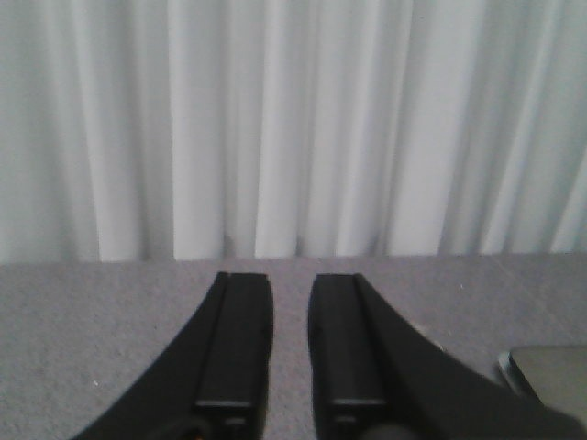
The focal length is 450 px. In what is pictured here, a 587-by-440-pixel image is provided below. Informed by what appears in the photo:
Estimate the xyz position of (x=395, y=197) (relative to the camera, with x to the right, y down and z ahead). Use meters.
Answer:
(0.174, -0.004, 0.771)

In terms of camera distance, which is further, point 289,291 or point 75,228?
point 75,228

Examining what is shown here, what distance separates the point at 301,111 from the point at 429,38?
0.698 feet

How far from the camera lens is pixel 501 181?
2.467 feet

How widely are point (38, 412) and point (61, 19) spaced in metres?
0.475

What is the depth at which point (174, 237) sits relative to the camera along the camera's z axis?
0.721 m

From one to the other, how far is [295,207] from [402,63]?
10.83 inches

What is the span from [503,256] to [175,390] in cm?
82.8

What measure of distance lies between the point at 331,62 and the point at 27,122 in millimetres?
444

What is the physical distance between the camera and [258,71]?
650 millimetres

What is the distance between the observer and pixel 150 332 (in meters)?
0.581

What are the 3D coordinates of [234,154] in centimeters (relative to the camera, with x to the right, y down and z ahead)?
(-9.5, -7.2, 71.4)

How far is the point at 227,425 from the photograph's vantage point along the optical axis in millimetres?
69

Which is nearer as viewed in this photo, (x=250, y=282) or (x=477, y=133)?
(x=250, y=282)

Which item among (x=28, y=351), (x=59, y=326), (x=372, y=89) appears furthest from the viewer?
(x=372, y=89)

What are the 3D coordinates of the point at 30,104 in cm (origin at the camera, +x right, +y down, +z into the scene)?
(-37.0, -13.4, 63.8)

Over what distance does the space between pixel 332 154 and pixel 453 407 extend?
661 millimetres

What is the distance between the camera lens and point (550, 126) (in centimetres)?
75.1

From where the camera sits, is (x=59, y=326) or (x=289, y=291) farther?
(x=289, y=291)

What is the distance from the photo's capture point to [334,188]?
2.413ft

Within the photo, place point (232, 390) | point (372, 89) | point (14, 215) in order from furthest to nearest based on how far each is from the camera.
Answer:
point (14, 215)
point (372, 89)
point (232, 390)

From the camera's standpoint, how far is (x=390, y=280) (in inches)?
28.00

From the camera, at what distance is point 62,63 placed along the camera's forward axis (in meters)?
0.620
